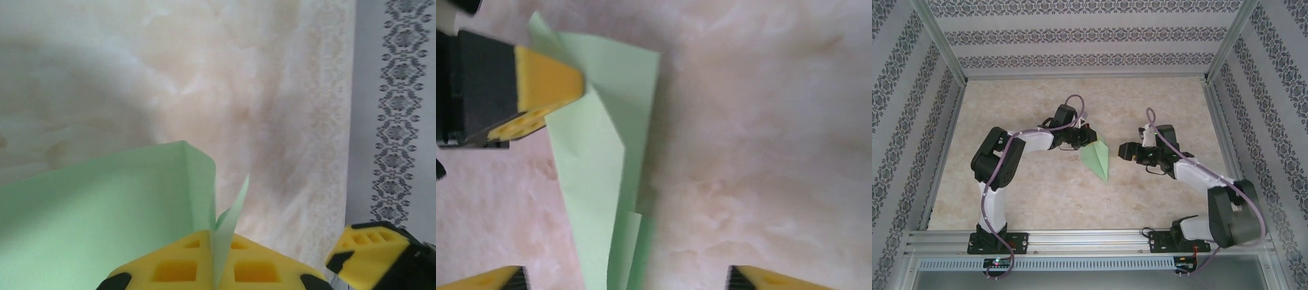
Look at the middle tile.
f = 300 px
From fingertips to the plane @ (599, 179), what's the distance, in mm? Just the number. 82
